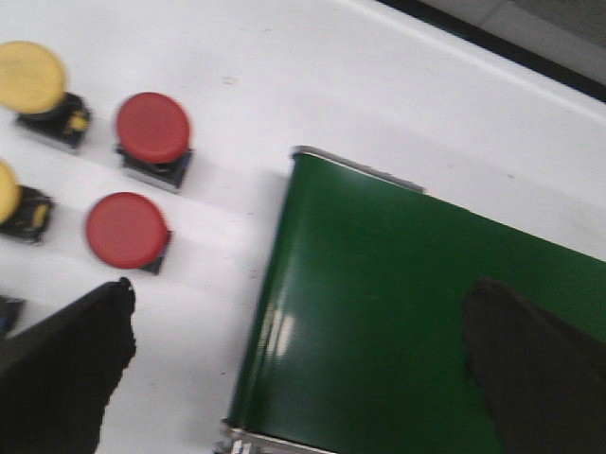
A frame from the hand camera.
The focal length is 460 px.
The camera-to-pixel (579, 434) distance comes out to 6.8 cm.
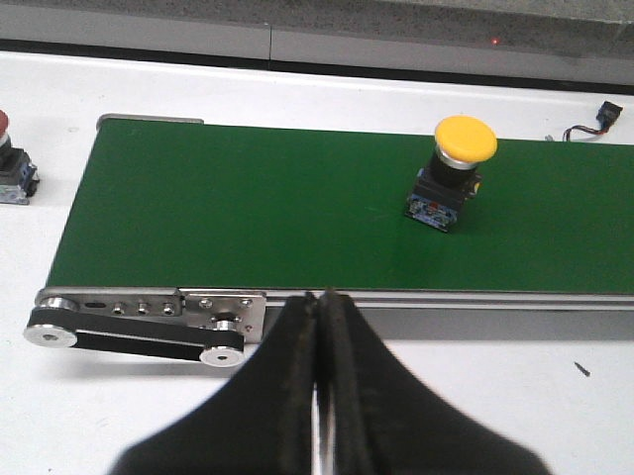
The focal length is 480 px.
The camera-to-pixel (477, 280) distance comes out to 31.9 cm.
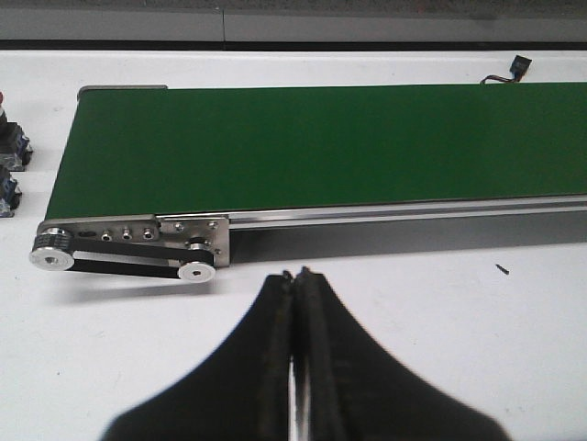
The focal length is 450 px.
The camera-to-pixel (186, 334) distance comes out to 34.3 cm.
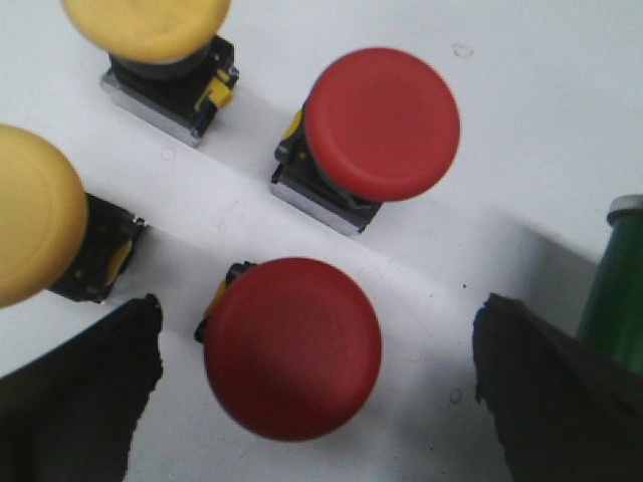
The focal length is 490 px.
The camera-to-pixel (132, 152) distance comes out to 17.8 cm.
